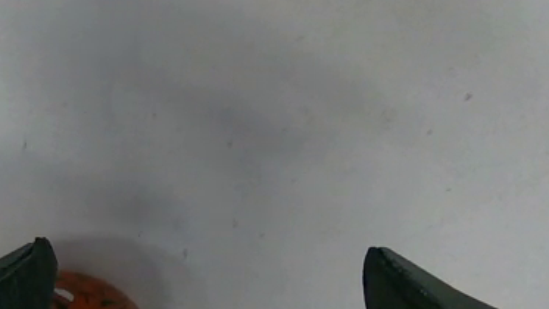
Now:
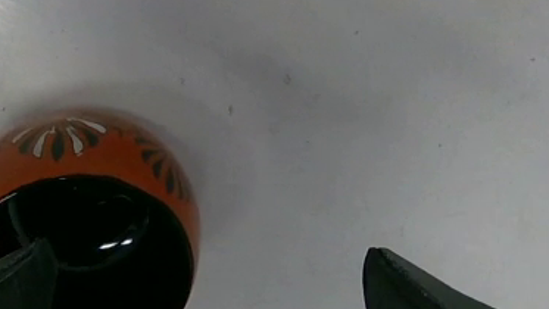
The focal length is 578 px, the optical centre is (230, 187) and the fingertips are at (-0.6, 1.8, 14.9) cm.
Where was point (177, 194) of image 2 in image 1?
out of view
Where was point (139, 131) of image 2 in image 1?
[102, 290]
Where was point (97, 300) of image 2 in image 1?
out of view
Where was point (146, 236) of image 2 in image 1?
out of view
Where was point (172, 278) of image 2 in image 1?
out of view
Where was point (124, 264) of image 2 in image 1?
out of view
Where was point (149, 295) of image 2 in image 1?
out of view
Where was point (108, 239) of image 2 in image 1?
out of view
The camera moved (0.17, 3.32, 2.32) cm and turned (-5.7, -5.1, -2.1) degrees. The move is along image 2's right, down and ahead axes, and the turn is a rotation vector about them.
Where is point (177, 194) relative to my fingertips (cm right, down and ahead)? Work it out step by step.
Match in image 1: out of view, so can't triangulate
Estimated depth ≈ 17.8 cm
Right of the camera = (x - centre x) · depth / focal length = (177 - 230) · 17.8 / 578 = -1.6 cm
Down from the camera = (y - centre y) · depth / focal length = (194 - 187) · 17.8 / 578 = 0.2 cm
From the fingertips = (right, down, depth) - fingertips = (-1.6, 0.2, 17.8) - (-0.6, 1.8, 14.9) = (-1.0, -1.6, 2.9) cm
Between the fingers? no
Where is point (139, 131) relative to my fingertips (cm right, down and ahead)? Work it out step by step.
Match in image 1: (102, 290)
Lens distortion: small
Corrected for the turn = (102, 290) rotated by (5.7, 5.1, 2.1) degrees = (154, 227)
Disparity in y = 227 - 131 = 96 px
Pixels from centre = 227 - 187 = 40 px
Depth = (focal length · move down - pixels from centre · move ahead) / disparity = (578 · 3.32 - 40 · 2.32) / 96 = (1918.96 - 92.8) / 96 = 1826.16 / 96 = 19.0 cm
Right of the camera = (x - centre x) · depth / focal length = (139 - 230) · 19.0 / 578 = -3.0 cm
Down from the camera = (y - centre y) · depth / focal length = (131 - 187) · 19.0 / 578 = -1.8 cm
From the fingertips = (right, down, depth) - fingertips = (-3.0, -1.8, 19.0) - (-0.6, 1.8, 14.9) = (-2.4, -3.6, 4.1) cm
Between the fingers? no
